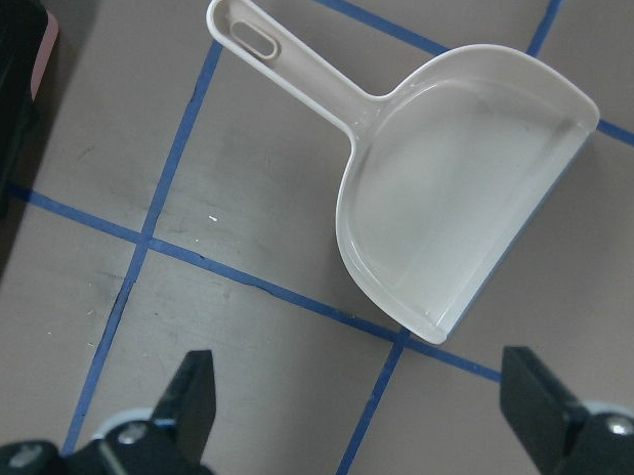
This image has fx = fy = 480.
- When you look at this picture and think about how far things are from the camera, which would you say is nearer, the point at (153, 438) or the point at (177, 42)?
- The point at (153, 438).
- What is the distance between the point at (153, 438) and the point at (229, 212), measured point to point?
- Around 31.4 cm.
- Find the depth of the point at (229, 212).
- Around 40.3 cm.
